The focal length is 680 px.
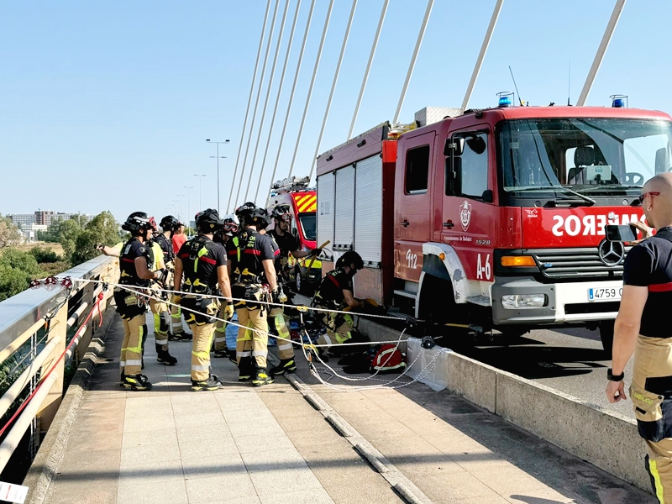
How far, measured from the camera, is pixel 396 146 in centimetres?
880

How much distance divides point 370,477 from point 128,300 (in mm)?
3654

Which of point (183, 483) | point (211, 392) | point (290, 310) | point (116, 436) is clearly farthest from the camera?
point (290, 310)

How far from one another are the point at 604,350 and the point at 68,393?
19.8 feet

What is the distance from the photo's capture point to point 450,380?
636cm

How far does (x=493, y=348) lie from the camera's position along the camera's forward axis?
8859 millimetres

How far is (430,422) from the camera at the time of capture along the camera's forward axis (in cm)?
542

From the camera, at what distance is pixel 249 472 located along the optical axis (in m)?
4.34

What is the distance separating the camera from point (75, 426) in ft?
17.6

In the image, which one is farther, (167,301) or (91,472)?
(167,301)

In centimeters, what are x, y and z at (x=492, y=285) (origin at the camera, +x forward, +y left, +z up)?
(637, -146, -31)

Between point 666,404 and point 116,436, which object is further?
point 116,436

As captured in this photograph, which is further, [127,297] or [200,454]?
[127,297]

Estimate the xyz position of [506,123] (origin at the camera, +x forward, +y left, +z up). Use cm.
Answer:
(664, -166, 125)

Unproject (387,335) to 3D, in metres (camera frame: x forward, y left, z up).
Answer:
(8.06, -0.61, -0.99)

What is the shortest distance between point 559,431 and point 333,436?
63.4 inches

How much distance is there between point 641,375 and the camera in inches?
126

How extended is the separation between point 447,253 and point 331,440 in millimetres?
2855

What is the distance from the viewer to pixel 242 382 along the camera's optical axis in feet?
23.4

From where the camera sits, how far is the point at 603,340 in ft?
26.0

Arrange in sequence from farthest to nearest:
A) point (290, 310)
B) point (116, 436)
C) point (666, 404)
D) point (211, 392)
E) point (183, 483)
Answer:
point (290, 310) → point (211, 392) → point (116, 436) → point (183, 483) → point (666, 404)

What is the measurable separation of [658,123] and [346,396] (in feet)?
13.9

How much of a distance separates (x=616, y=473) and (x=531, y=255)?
8.45 feet
